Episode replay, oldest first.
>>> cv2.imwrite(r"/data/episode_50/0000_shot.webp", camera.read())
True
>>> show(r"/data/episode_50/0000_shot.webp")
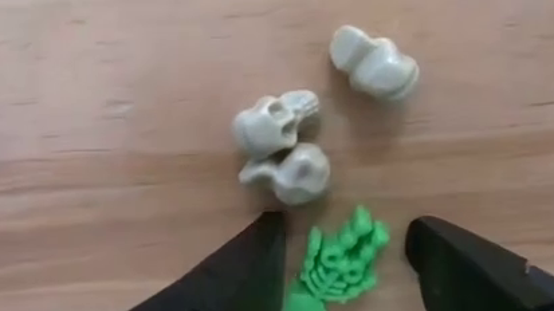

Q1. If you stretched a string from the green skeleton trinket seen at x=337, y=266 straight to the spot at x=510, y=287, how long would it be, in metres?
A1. about 0.043 m

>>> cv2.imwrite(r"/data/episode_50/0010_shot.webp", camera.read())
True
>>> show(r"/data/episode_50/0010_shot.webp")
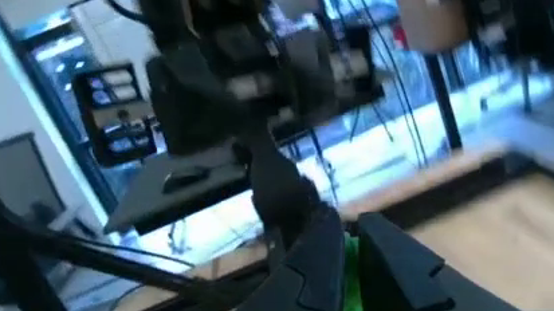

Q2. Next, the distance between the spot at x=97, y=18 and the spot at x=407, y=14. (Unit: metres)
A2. about 1.958 m

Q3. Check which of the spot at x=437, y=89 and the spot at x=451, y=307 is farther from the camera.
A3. the spot at x=437, y=89

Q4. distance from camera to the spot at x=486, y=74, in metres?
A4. about 3.471 m

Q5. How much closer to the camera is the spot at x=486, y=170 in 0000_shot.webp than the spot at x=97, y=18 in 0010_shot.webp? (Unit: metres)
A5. 2.799 m

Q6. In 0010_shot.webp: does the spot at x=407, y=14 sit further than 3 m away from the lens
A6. no

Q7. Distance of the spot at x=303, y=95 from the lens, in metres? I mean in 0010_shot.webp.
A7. about 0.255 m

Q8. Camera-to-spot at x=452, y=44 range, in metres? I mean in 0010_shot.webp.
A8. about 2.200 m

